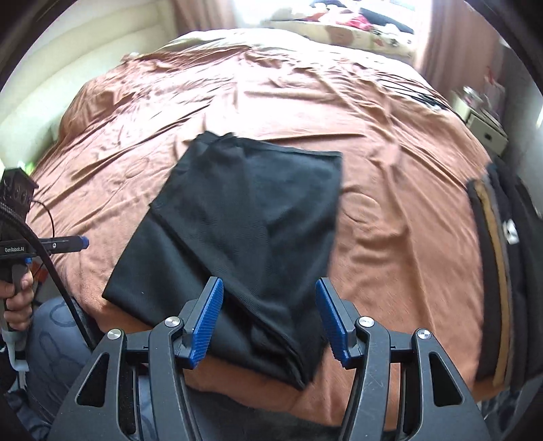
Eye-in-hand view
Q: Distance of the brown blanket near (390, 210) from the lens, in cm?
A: 26.6 cm
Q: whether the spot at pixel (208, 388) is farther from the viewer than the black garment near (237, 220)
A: Nope
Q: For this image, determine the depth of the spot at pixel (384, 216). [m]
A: 0.258 m
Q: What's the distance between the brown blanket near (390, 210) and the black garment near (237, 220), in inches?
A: 8.5 in
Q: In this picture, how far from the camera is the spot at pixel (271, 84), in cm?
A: 51.6 cm
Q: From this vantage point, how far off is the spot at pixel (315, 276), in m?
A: 0.217 m
